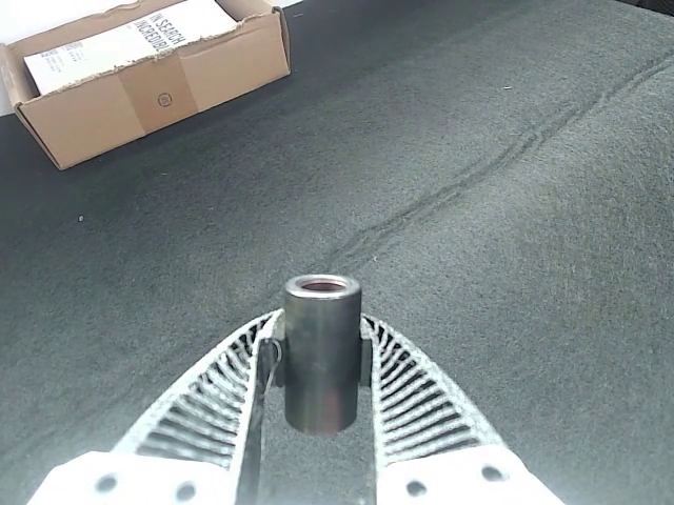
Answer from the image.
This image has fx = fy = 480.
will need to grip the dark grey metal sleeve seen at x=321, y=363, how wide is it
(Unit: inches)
0.8 inches
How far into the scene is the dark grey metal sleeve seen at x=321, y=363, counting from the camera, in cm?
11.6 centimetres
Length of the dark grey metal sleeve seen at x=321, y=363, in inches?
1.6 inches
